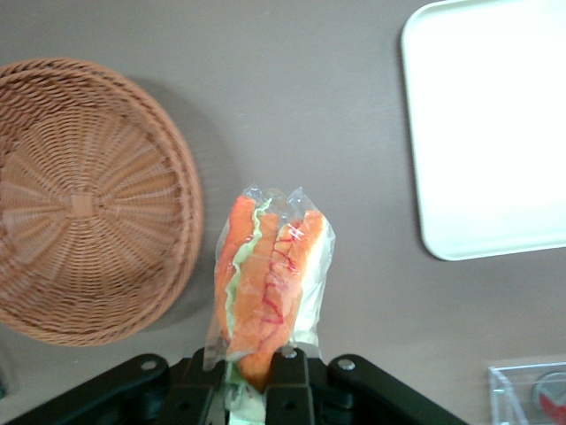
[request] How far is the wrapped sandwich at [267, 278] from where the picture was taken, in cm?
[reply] 13.6 centimeters
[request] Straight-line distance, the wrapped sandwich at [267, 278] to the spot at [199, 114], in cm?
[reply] 29.3 centimeters
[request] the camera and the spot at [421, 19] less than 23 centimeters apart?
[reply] No
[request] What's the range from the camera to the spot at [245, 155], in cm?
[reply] 38.1 centimeters
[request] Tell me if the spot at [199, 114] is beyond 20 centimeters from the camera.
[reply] Yes
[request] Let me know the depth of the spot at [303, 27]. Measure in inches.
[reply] 14.2 inches
